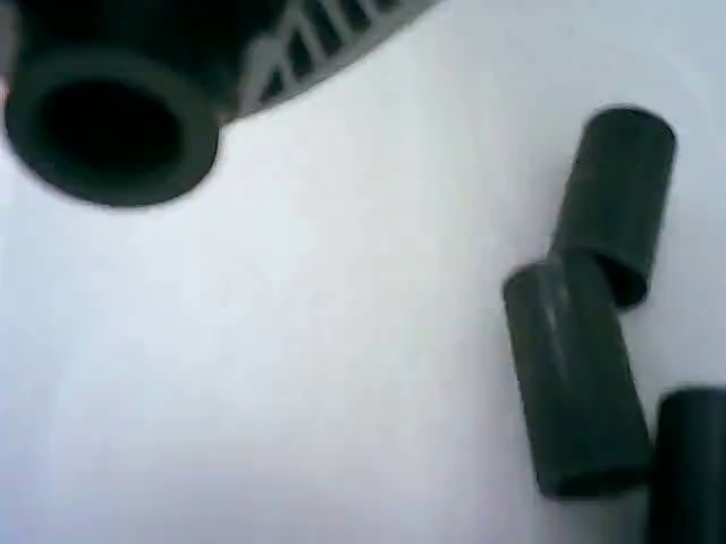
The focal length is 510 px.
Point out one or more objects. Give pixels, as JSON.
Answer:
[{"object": "loose sleeves", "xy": [567, 374]}]

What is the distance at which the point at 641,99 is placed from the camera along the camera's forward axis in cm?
17.7
